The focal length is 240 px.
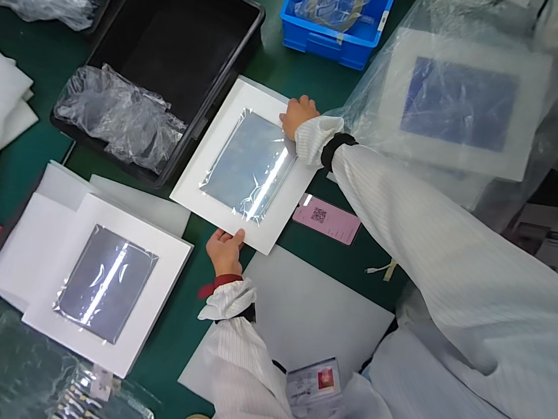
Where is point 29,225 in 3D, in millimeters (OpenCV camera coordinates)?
(-542, 34, 525)

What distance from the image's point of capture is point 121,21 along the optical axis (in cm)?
52.9

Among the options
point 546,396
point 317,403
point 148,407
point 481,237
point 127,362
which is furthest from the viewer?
point 148,407

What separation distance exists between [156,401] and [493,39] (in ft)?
3.30

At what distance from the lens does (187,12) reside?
580mm

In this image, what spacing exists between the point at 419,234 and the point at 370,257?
0.987 ft

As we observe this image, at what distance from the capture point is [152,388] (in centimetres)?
55.2

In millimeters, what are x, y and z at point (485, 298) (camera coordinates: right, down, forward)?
(175, 75, 204)

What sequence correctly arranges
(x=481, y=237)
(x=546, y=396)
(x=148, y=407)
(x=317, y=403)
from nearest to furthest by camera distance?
1. (x=546, y=396)
2. (x=481, y=237)
3. (x=317, y=403)
4. (x=148, y=407)

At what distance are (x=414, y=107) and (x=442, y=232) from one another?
1.091 feet

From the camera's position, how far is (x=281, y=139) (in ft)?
1.70

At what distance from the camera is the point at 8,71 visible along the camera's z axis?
1.835 feet

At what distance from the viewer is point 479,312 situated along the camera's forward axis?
0.683 feet

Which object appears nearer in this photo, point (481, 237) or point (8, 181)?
point (481, 237)

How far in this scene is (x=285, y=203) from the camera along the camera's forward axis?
1.699ft

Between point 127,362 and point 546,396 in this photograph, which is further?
point 127,362

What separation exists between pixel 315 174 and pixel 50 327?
64.2 centimetres

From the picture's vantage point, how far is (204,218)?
53.7 centimetres

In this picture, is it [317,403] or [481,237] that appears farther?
[317,403]

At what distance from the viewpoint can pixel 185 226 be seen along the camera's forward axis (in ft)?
1.82

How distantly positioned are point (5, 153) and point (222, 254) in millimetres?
604

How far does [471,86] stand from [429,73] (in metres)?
0.08

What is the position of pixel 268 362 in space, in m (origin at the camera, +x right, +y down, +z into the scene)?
(-0.014, 0.216, 0.342)
